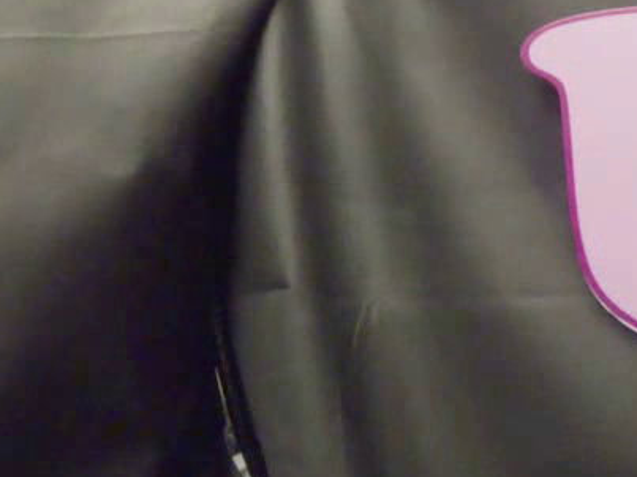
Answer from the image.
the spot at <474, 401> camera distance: 36.1 centimetres
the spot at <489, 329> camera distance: 35.9 centimetres
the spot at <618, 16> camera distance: 31.2 centimetres
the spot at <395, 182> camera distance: 40.6 centimetres
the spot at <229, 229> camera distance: 40.9 centimetres
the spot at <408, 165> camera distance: 40.2 centimetres
